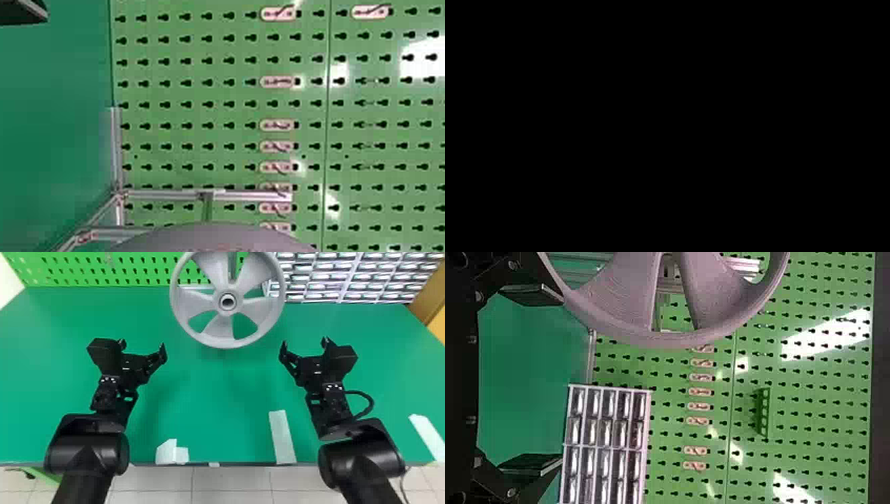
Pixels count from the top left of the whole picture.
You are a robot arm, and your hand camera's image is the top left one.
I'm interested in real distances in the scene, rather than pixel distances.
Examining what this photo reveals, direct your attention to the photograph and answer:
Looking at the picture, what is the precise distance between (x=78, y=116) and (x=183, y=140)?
265 millimetres

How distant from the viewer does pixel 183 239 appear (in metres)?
0.205

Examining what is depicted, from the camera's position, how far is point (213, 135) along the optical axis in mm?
766

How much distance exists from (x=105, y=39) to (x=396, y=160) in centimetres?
72.5

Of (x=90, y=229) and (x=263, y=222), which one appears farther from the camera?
(x=263, y=222)

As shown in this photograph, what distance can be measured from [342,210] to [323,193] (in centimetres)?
6.5

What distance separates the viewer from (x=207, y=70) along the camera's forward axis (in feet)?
2.468

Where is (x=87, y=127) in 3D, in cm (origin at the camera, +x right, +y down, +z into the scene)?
(-26.1, 0.3, 60.3)

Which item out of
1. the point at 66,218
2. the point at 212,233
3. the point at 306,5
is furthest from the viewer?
the point at 306,5

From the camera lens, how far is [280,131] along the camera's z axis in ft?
2.518

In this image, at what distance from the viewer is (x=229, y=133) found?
2.515ft

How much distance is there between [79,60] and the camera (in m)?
0.580

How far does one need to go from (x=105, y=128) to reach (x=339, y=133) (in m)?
0.537

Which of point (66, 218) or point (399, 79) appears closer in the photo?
point (66, 218)

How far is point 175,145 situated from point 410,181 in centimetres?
56.0

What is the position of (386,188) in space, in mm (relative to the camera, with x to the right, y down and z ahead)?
(386, 149, 784)

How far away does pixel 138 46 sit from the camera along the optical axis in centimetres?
74.4

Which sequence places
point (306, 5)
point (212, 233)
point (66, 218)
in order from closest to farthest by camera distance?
1. point (212, 233)
2. point (66, 218)
3. point (306, 5)

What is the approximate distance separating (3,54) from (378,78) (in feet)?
2.394

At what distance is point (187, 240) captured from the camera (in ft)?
0.671

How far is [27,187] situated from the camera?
40.9 centimetres

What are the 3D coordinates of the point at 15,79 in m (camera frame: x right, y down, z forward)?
(-0.263, -0.059, 0.391)
